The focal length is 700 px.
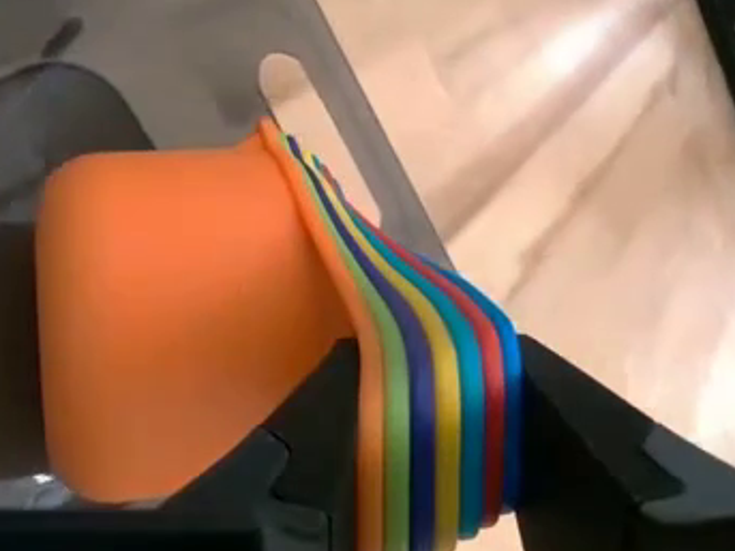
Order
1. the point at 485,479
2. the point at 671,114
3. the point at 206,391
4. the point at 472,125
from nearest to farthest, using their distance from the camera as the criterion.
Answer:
the point at 485,479, the point at 206,391, the point at 472,125, the point at 671,114

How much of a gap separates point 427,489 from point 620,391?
1.242 ft

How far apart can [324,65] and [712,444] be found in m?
0.424

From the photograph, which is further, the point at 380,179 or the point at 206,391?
the point at 380,179

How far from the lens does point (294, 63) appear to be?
272 mm

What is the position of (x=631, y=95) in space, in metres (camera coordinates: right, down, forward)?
(0.198, -0.136, 0.517)

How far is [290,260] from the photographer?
12.0cm

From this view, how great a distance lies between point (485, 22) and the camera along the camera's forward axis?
38.3 centimetres

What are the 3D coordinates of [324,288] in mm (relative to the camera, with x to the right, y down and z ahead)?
(-7, 2, 117)

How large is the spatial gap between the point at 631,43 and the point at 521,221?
25.0cm

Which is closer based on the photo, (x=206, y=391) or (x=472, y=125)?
(x=206, y=391)

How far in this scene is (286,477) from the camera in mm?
63

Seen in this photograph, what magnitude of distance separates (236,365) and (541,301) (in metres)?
0.283

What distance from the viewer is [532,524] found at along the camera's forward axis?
0.087 meters

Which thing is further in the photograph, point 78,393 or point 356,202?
point 356,202

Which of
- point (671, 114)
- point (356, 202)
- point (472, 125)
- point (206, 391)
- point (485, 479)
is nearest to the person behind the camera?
point (485, 479)

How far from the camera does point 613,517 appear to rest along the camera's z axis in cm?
6.3

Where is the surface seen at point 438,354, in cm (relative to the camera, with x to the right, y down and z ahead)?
(0.9, 1.0, 8.8)

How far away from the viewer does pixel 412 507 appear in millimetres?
85

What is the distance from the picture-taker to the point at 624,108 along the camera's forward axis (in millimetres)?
506

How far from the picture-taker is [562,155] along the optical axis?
42.3 cm

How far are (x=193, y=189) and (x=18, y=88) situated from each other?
0.100 m

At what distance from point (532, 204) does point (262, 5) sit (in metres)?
0.193
